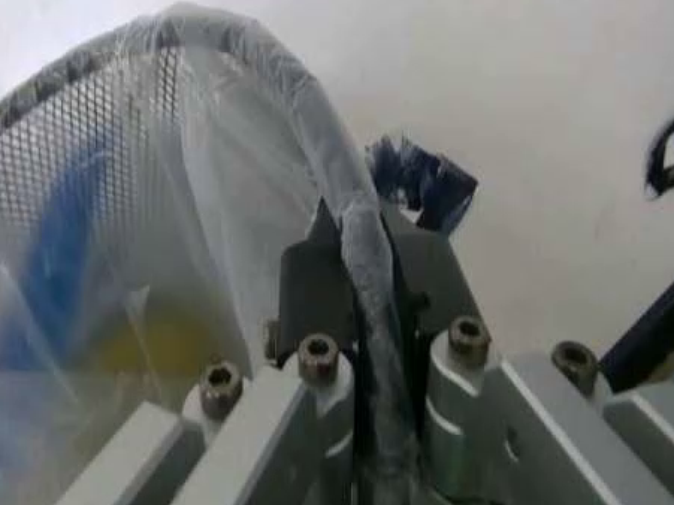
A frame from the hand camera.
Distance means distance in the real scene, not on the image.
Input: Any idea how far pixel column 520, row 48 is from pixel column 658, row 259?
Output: 22.9 cm
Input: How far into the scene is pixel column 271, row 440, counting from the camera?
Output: 6.9 cm
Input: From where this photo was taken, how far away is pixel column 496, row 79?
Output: 36.8 cm
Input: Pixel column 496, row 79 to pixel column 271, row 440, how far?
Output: 34.6 cm
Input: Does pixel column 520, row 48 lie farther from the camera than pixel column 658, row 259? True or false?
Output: false
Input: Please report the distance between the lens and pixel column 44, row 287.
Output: 19.8 cm
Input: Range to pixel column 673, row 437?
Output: 7.2 cm
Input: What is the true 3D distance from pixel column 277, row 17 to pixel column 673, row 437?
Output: 29.0 cm
